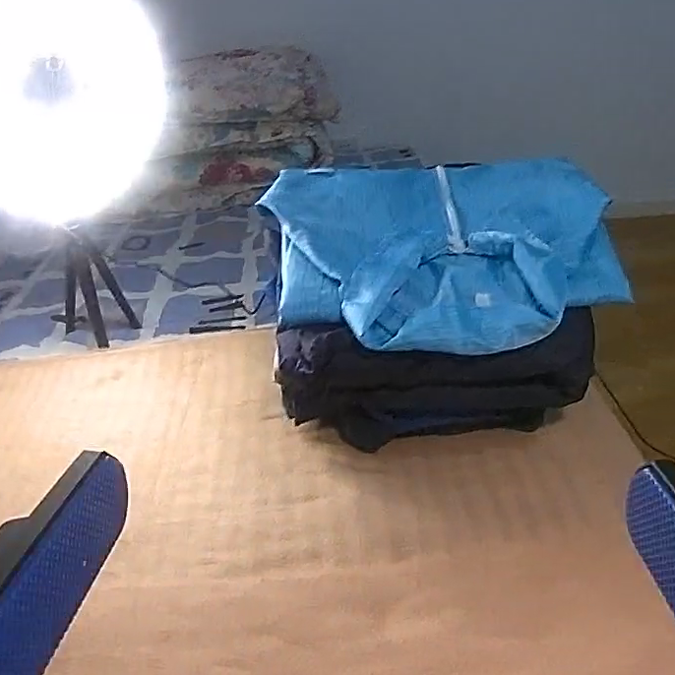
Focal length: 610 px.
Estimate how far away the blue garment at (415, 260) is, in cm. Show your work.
Real span ~ 31.9 cm
Edges: (279, 266), (613, 252)
Span in pixels = sqrt((613 - 279)**2 + (266 - 252)**2) = 334 px
Depth = focal length * real span / span in pixels = 610 * 31.9 / 334 = 58.3 cm
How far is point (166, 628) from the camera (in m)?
0.433
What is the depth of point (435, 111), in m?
1.765
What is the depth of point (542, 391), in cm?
58.0
